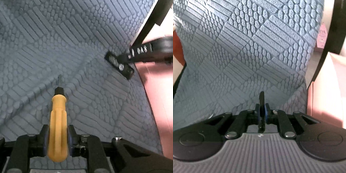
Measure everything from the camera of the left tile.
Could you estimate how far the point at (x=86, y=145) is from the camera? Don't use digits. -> ninety-eight millimetres
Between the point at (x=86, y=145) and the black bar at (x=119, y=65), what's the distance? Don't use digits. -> two hundred fifty-one millimetres
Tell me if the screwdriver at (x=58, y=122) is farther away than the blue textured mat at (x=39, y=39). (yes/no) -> no
